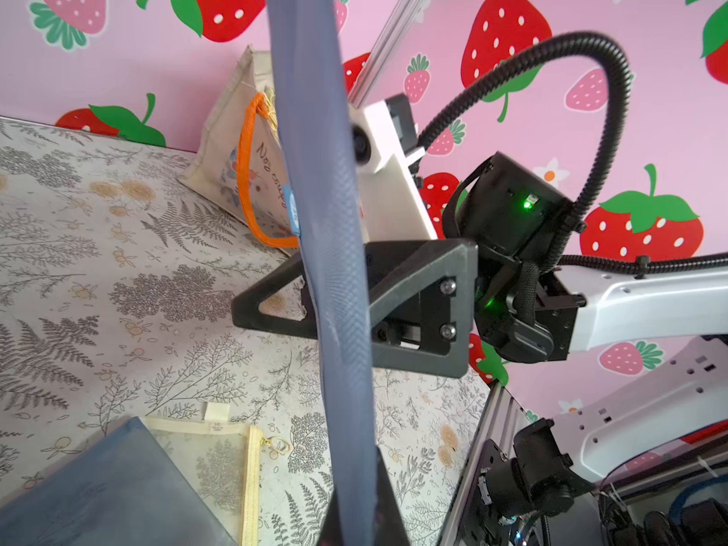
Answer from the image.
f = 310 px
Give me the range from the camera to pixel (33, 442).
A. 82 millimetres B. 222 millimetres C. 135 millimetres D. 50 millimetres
B.

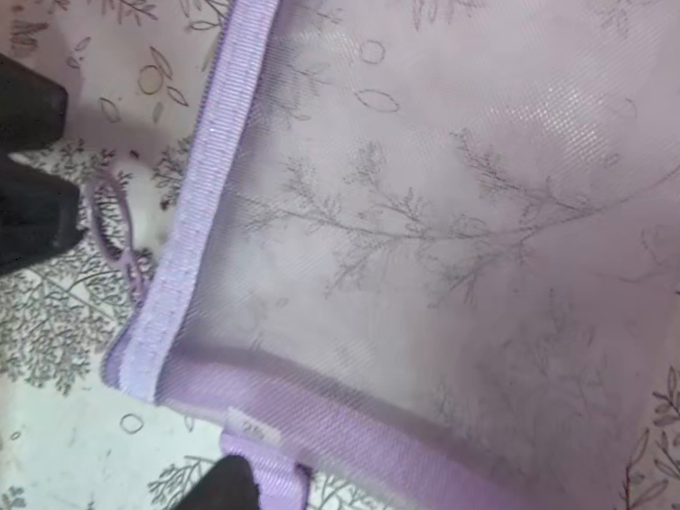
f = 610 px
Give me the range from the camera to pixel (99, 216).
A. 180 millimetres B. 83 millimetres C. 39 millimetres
A.

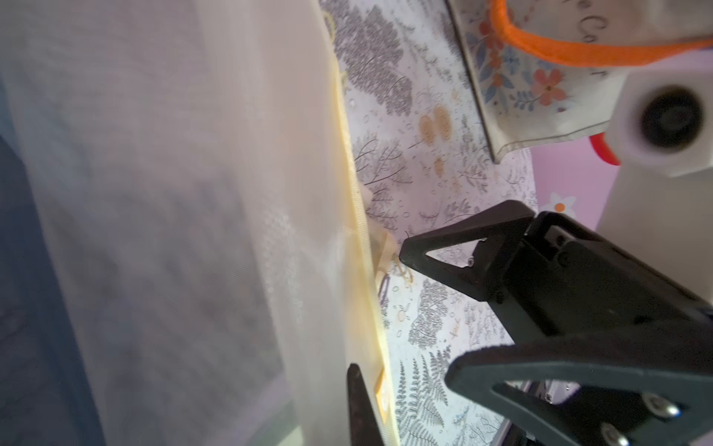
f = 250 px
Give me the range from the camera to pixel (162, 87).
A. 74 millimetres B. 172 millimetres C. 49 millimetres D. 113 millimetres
D.

